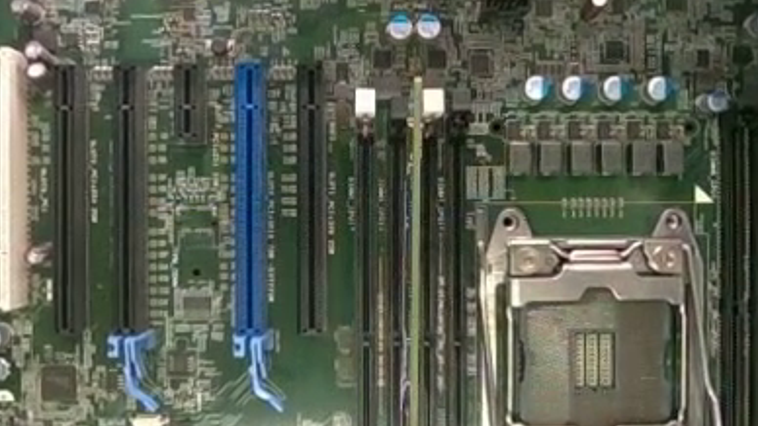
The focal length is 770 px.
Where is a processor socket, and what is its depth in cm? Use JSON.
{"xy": [598, 391], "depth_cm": 26.0}
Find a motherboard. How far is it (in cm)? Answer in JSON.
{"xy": [303, 215], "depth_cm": 26.1}
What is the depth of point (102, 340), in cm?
26.2
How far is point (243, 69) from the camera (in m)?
0.255
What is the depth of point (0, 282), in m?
0.249
